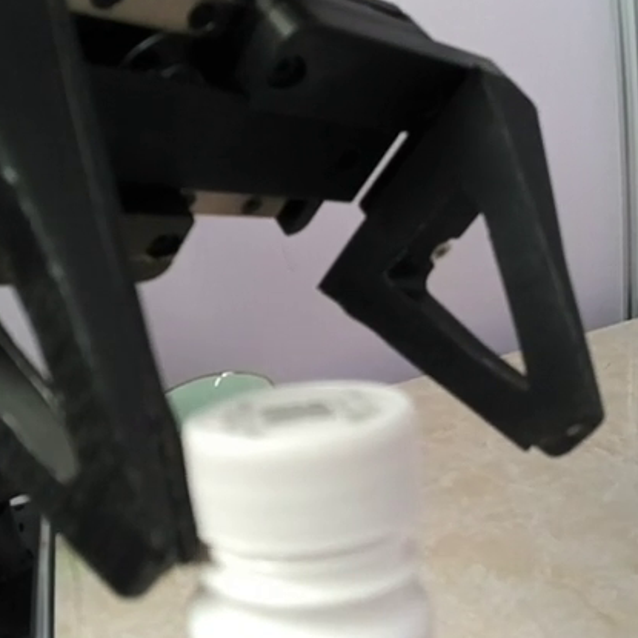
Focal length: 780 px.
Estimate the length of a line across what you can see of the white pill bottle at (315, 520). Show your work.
Physical span ≈ 2.3 cm
Edge pixels: (200, 522), (417, 519)
Span in pixels = √((417 − 200)² + (522 − 519)²) = 217 px
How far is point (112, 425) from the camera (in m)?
0.08
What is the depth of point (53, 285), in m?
0.08
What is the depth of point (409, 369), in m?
0.91
